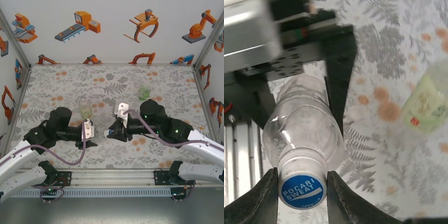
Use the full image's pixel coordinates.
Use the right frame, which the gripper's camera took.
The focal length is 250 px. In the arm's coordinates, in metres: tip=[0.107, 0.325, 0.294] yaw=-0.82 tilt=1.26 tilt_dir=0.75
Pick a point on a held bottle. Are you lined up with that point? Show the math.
Held bottle: at (302, 129)
Spot straight below the gripper: (306, 220)
Offset right in the image ≈ -0.001 m
Offset up in the image ≈ 0.035 m
Image right, in the arm's axes = (cos(yaw), sin(yaw)) = (cos(-0.82), sin(-0.82)) = (0.682, -0.731)
Image up, in the arm's axes = (-sin(yaw), cos(yaw)) = (0.731, 0.682)
Move = offset right × image right + offset up × image up = -0.001 × (0.682, -0.731) + 0.035 × (0.731, 0.682) = (0.025, 0.025) m
Goal = tip + move = (0.107, 0.325) + (0.025, 0.025) = (0.132, 0.350) m
Length of the move = √(0.025² + 0.025²) = 0.035 m
Lined up (within 0.02 m)? 0.035 ≥ 0.02, so no
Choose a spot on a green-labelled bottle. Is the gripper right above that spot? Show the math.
Green-labelled bottle: at (437, 95)
Spot straight below the gripper: (306, 220)
Offset right in the image ≈ 0.162 m
Offset up in the image ≈ 0.133 m
Image right, in the arm's axes = (cos(yaw), sin(yaw)) = (cos(-0.82), sin(-0.82)) = (0.682, -0.731)
Image up, in the arm's axes = (-sin(yaw), cos(yaw)) = (0.731, 0.682)
Move = offset right × image right + offset up × image up = 0.162 × (0.682, -0.731) + 0.133 × (0.731, 0.682) = (0.208, -0.028) m
Goal = tip + move = (0.107, 0.325) + (0.208, -0.028) = (0.315, 0.297) m
Length of the move = √(0.208² + (-0.028)²) = 0.210 m
Lined up (within 0.02 m)? 0.210 ≥ 0.02, so no
